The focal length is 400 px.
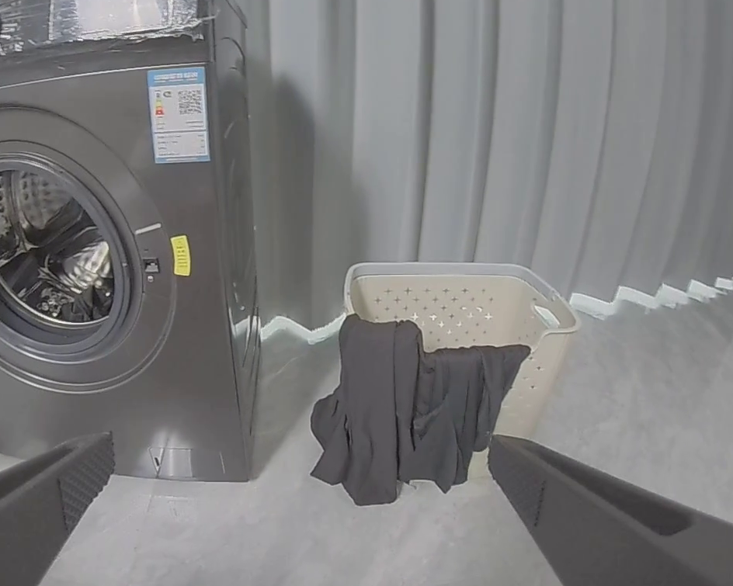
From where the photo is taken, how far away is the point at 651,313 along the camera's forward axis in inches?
56.07

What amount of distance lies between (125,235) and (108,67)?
0.722ft

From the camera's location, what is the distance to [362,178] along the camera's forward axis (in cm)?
110.5

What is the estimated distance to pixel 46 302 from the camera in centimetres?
71.3

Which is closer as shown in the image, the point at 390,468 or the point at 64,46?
the point at 64,46

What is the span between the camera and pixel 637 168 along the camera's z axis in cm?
118.9

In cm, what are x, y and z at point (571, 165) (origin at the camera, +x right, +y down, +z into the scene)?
(64.1, -37.1, 115.9)

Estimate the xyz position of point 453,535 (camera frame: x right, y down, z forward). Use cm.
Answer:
(16.7, 43.9, 68.9)

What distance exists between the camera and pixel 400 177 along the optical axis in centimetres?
106.3

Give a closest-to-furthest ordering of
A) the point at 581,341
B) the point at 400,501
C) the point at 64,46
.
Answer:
the point at 64,46, the point at 400,501, the point at 581,341

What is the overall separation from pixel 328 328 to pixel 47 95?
99.9 centimetres

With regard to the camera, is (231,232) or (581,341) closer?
(231,232)

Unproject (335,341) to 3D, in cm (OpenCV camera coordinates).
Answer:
(-9.1, 14.6, 120.2)

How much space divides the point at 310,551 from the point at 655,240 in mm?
1509

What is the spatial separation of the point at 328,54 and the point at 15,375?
3.187 ft

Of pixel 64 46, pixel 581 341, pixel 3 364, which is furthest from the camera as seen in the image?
pixel 581 341

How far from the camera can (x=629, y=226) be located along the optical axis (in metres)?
1.284

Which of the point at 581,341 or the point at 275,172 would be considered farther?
the point at 581,341

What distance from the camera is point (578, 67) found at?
1.024 meters

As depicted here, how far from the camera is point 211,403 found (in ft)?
2.018

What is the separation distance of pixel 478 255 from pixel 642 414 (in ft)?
2.121

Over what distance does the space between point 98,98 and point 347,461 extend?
64.6cm

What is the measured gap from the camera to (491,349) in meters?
0.634
